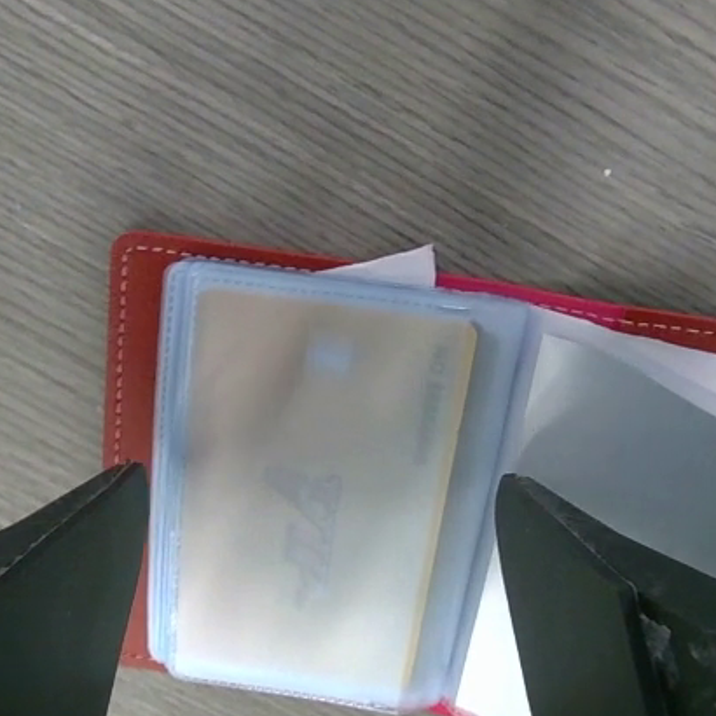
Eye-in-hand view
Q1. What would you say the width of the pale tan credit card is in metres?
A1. Approximately 0.054 m.

